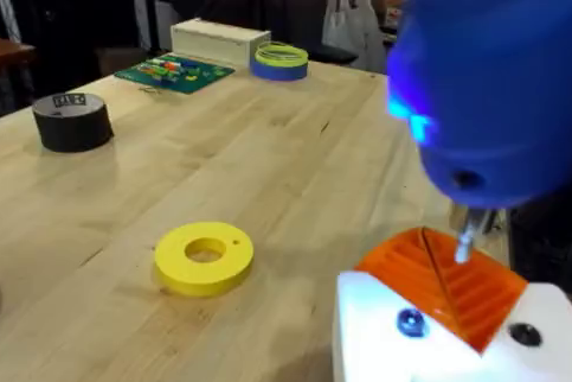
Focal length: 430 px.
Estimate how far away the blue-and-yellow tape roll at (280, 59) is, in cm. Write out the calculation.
Physical span ~ 11.1 cm
Edges: (252, 58), (307, 66)
Span in pixels = sqrt((307 - 252)**2 + (66 - 58)**2) = 56 px
Distance = focal length * physical span / span in pixels = 430 * 11.1 / 56 = 85.2 cm
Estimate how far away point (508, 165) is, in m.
0.087
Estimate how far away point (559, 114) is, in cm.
7.9
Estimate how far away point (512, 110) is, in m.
0.078
